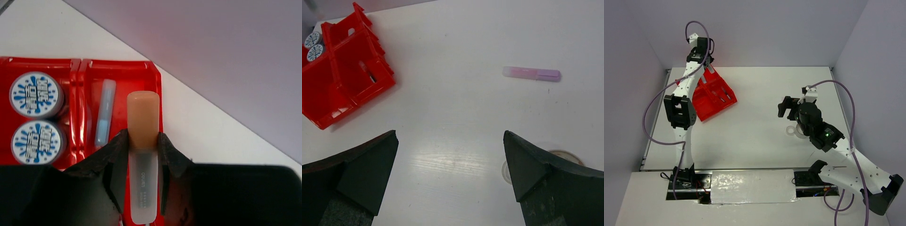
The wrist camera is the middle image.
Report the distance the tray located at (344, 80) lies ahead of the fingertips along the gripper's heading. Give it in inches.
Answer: Roughly 11.3in ahead of the tips.
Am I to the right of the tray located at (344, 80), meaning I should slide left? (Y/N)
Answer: Y
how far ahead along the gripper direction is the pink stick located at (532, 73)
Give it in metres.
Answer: Something like 0.237m.
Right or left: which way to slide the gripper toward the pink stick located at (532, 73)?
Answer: The pink stick located at (532, 73)? right.
